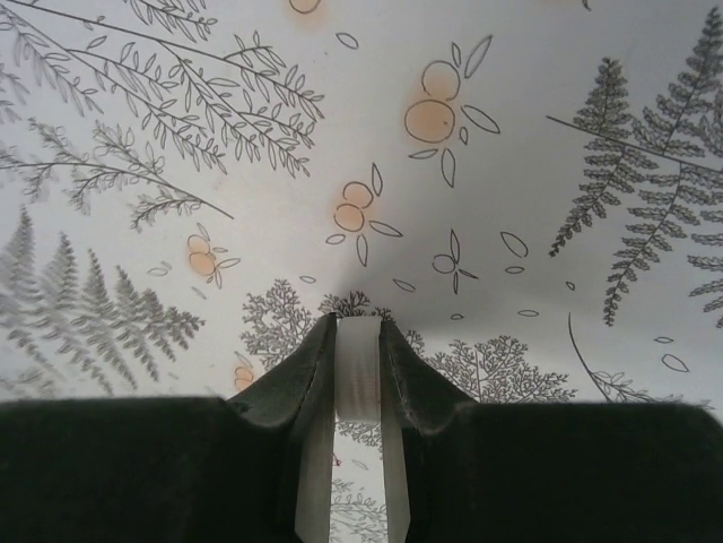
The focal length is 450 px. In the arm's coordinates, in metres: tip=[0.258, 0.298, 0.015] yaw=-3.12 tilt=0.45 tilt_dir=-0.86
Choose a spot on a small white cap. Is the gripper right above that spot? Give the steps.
Small white cap: at (358, 379)
Spot straight below the gripper: (358, 326)
Gap right in the image ≈ 0.005 m
Gap up in the image ≈ -0.009 m
Image right, in the arm's axes = (cos(yaw), sin(yaw)) = (cos(-3.12), sin(-3.12)) = (-1.000, -0.022)
Image up, in the arm's axes = (-sin(yaw), cos(yaw)) = (0.022, -1.000)
Move = gap right × image right + gap up × image up = 0.005 × (-1.000, -0.022) + (-0.009) × (0.022, -1.000) = (-0.005, 0.009) m
New position = tip + move = (0.258, 0.298) + (-0.005, 0.009) = (0.253, 0.307) m
Distance to move = √((-0.005)² + 0.009²) = 0.010 m
Lined up (within 0.02 m)? 0.010 < 0.02, so yes
